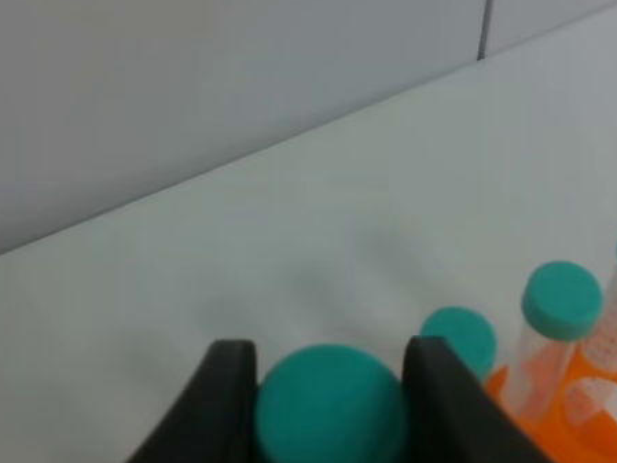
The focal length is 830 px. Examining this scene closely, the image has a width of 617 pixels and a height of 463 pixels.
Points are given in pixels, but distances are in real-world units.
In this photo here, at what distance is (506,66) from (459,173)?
0.374 feet

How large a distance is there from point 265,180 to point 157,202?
0.061 m

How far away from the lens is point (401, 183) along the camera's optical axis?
463 millimetres

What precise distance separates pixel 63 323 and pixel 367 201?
0.168 m

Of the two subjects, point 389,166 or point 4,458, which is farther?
point 389,166

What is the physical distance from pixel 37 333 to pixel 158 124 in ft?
0.409

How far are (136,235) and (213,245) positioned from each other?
1.62 inches

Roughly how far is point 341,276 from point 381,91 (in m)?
0.156

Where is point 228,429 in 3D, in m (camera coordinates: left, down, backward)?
(0.008, 0.021, -0.090)

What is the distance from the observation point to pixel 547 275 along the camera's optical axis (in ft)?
0.816

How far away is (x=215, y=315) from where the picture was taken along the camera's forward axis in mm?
396

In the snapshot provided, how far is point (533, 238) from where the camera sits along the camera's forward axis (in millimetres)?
439

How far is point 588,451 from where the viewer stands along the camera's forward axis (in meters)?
0.317

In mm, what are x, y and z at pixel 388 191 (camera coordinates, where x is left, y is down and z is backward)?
(-44, -22, -459)

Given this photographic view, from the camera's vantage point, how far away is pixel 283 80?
47.0 centimetres

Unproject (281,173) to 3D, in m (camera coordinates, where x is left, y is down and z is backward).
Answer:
(0.015, -0.032, -0.468)

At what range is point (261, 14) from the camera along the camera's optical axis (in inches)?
16.98

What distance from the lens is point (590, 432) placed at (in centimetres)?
33.3

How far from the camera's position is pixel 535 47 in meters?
0.559
